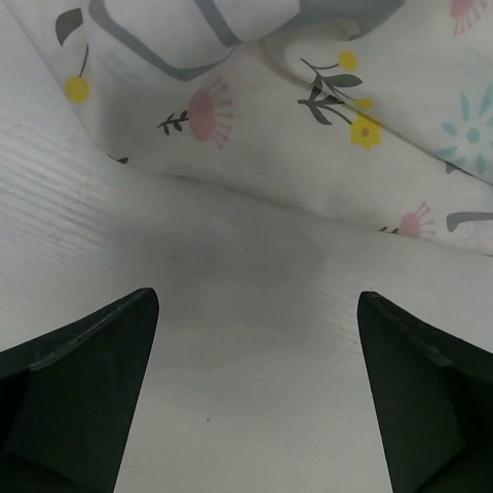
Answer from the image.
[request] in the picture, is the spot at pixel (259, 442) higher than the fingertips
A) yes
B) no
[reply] B
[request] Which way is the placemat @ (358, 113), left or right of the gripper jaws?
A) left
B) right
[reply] B
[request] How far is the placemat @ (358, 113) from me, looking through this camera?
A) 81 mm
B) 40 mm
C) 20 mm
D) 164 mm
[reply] D
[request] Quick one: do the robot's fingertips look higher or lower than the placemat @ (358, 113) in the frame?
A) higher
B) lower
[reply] B
